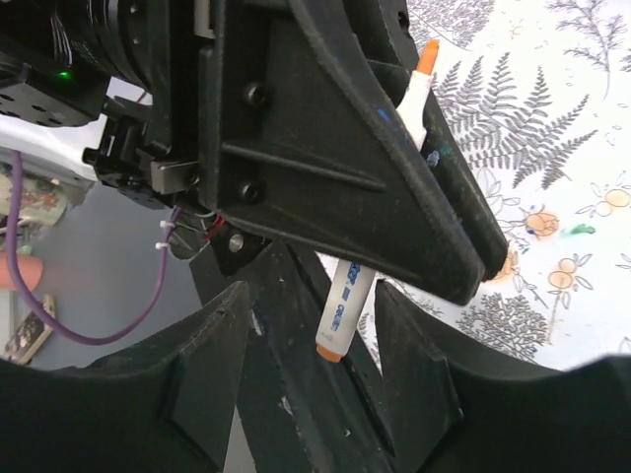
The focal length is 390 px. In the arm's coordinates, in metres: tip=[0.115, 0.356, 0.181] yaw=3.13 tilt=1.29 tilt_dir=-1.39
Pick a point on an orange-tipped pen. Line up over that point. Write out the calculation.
Orange-tipped pen: at (430, 53)
Spot straight below the gripper: (442, 334)
Offset right in the picture ≈ 0.064 m, after correcting for the viewing angle (in raw pixels, the point is left of the landing spot)
Offset up in the picture ≈ 0.047 m
Picture right, in the arm's axes = (cos(yaw), sin(yaw)) = (cos(3.13), sin(3.13)) = (-1.000, 0.012)
Picture up, in the arm's axes = (-sin(yaw), cos(yaw)) = (-0.012, -1.000)
Move = offset right × picture right + offset up × picture up = 0.064 × (-1.000, 0.012) + 0.047 × (-0.012, -1.000) = (-0.065, -0.046) m
Goal = tip + move = (0.115, 0.356) + (-0.065, -0.046) = (0.050, 0.310) m
Distance to move = √((-0.065)² + (-0.046)²) = 0.080 m
Lined up before the move (within 0.02 m)? 0.080 ≥ 0.02, so no
